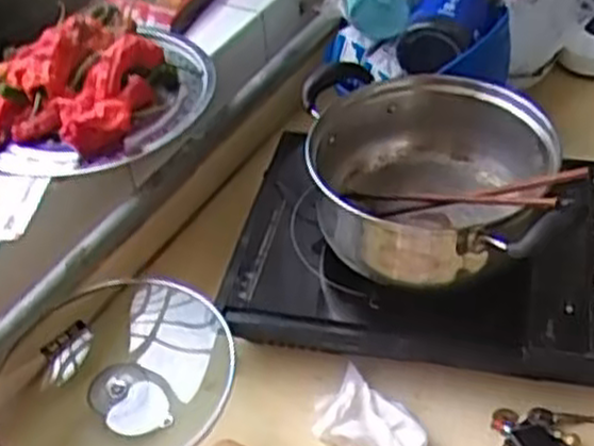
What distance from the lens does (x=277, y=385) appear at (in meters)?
0.75

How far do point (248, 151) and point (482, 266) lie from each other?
39.8 cm

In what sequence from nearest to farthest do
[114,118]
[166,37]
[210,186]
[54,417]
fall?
[54,417] → [114,118] → [166,37] → [210,186]

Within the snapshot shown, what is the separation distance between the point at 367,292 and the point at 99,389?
9.68 inches

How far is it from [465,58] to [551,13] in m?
0.30

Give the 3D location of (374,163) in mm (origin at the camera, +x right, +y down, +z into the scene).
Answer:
(77, -60, 834)

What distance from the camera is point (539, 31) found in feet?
3.55

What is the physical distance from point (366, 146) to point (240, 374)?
9.86 inches

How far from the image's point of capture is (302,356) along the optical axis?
30.20 inches

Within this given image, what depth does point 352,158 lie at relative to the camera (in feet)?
2.69

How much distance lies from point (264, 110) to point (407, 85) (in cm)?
23.3

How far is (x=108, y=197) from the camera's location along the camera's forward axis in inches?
30.20

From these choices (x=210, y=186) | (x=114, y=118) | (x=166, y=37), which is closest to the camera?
(x=114, y=118)

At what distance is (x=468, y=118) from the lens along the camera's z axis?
2.656 ft

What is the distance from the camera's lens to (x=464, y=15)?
0.86 meters

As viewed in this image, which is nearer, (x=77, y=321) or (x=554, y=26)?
(x=77, y=321)

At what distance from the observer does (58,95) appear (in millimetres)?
774

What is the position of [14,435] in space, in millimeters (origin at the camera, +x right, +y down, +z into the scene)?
(-223, 168, 663)

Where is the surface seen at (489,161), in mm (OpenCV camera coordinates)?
(190, -61, 824)

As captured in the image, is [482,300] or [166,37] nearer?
[482,300]

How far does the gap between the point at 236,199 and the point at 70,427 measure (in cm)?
36.6

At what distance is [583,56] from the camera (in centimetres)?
110.4

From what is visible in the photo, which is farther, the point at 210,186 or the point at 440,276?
the point at 210,186
